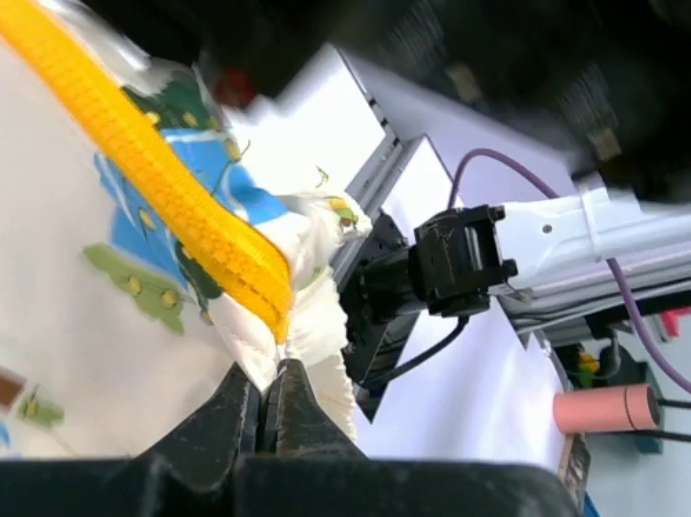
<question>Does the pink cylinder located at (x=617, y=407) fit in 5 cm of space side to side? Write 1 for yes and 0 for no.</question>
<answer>0</answer>
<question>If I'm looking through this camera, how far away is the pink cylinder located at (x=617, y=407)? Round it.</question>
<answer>About 80 cm.</answer>
